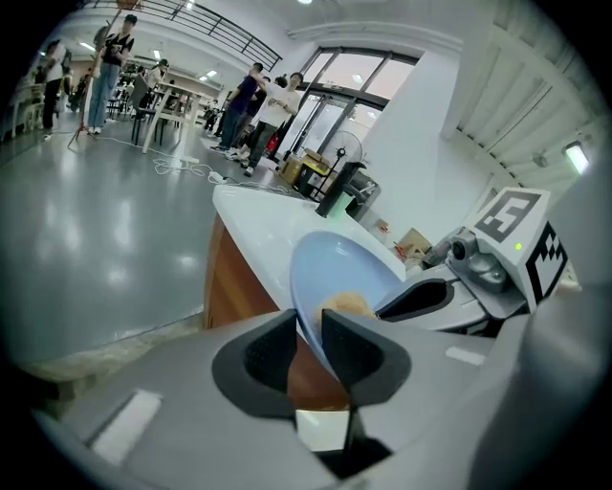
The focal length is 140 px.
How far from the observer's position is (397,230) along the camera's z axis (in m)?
2.252

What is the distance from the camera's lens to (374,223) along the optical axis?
2450 millimetres

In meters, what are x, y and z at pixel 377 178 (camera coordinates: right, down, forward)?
(1.219, -1.123, 2.288)

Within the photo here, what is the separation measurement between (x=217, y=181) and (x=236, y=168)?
70.6 cm

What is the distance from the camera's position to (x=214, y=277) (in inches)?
11.48

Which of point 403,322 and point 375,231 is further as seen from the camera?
point 375,231

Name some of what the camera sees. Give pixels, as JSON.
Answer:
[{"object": "white wall", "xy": [431, 133]}]

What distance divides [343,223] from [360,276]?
0.357m

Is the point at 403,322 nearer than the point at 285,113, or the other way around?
the point at 403,322

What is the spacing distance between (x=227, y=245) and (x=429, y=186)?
2.803m

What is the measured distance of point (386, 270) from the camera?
9.00 inches

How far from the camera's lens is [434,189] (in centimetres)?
180.7

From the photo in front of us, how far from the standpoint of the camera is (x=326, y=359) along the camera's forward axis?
0.092 metres

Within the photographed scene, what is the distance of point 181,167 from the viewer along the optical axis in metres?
1.063

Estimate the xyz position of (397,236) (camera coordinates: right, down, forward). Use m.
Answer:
(1.545, -0.091, 2.271)

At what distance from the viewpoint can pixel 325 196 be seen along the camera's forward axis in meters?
0.425

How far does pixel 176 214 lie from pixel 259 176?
1.563 meters

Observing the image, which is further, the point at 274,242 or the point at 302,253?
the point at 274,242
